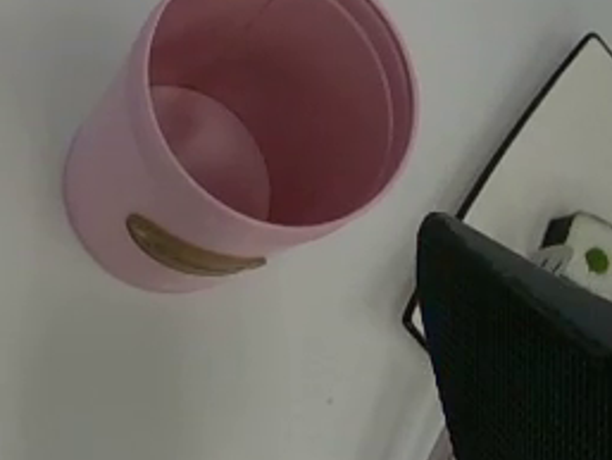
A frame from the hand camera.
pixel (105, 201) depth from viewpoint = 37 cm
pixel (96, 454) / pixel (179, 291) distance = 8 cm
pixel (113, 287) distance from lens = 44 cm
